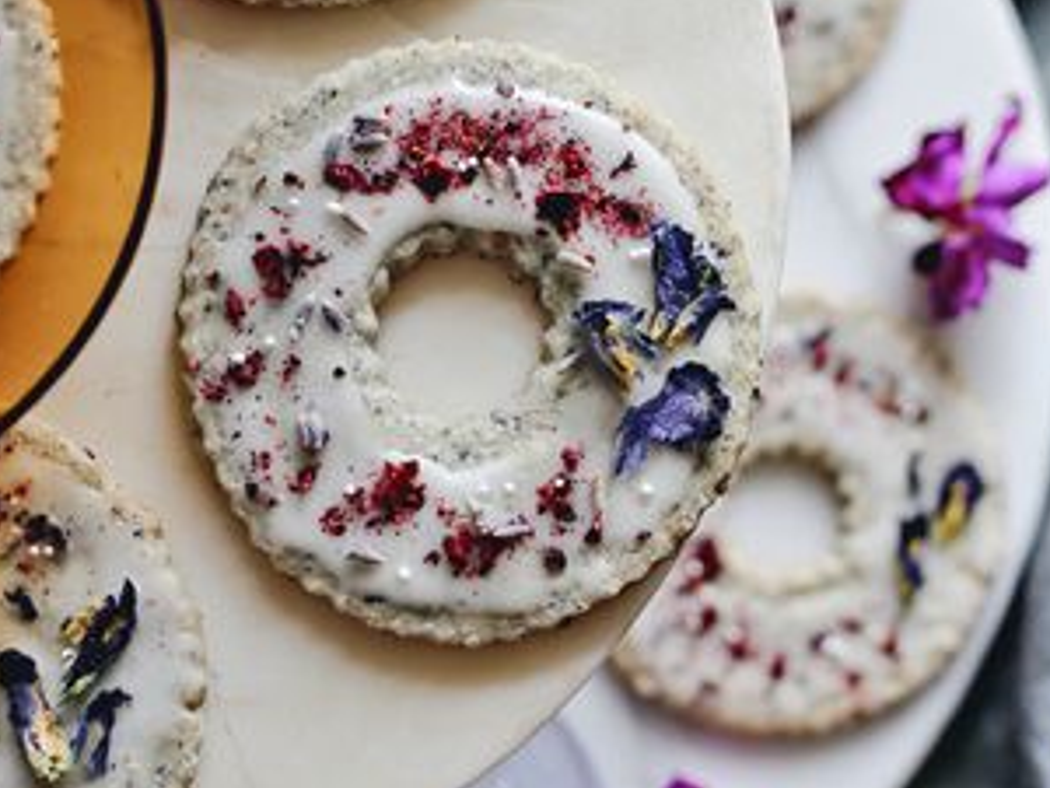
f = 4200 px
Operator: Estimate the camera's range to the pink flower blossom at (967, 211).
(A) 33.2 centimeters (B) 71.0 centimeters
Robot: B
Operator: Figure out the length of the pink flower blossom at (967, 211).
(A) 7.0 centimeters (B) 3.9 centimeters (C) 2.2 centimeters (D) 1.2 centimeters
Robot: B
